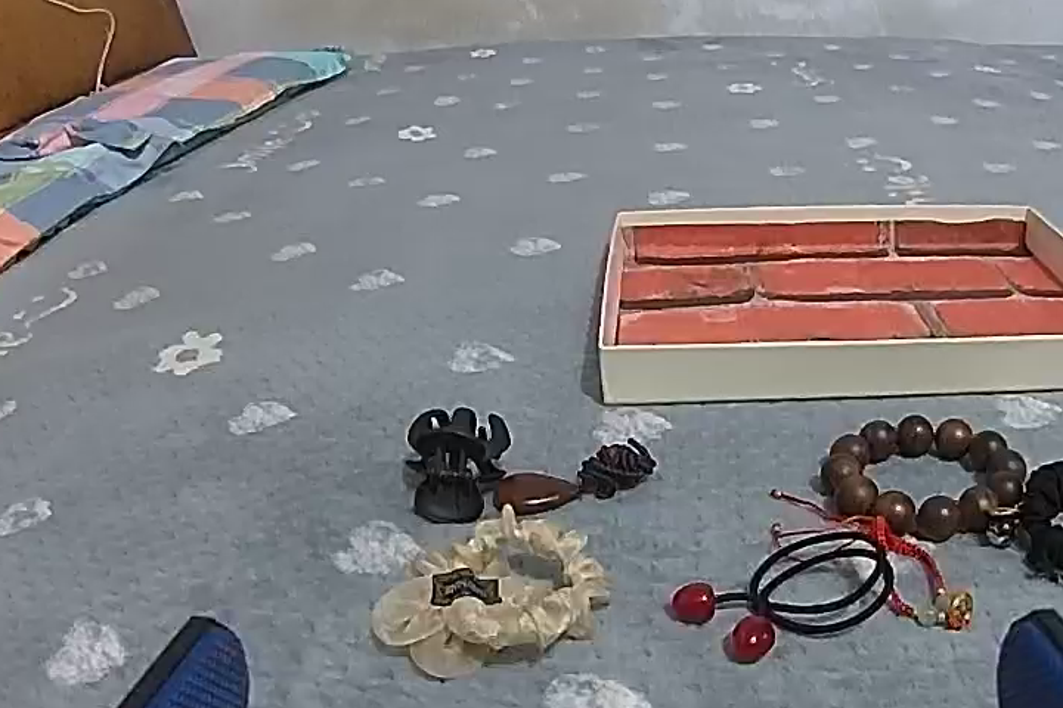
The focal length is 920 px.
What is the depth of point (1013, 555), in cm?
35.0
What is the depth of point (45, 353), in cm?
58.8
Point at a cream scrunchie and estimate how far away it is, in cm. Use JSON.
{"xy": [449, 637], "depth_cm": 31.4}
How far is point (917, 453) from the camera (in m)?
0.427
